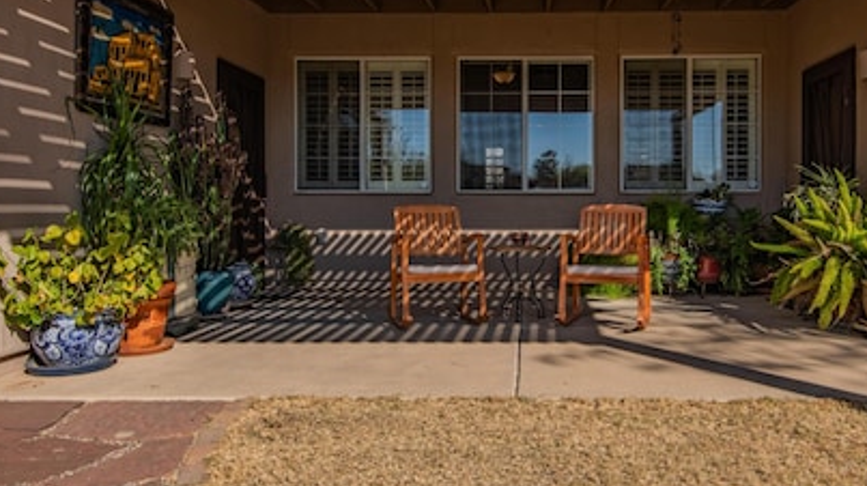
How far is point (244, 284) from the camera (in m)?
6.16
